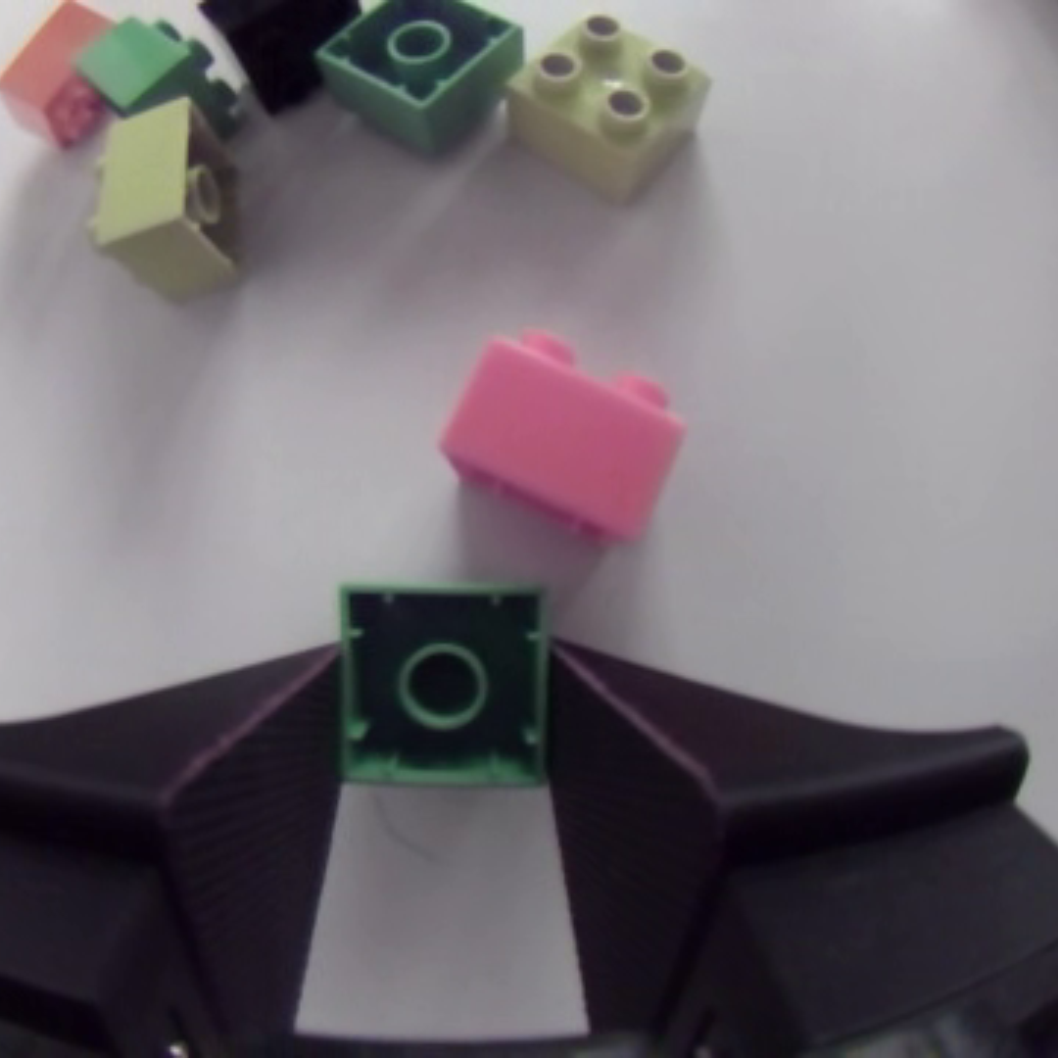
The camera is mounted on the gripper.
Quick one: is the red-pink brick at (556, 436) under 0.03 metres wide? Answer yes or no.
yes
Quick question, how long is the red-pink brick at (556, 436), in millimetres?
It's about 31 millimetres long.
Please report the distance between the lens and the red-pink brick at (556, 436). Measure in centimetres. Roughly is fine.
Estimated at 9 centimetres.
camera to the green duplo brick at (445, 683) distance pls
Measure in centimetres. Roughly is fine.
Somewhere near 10 centimetres.
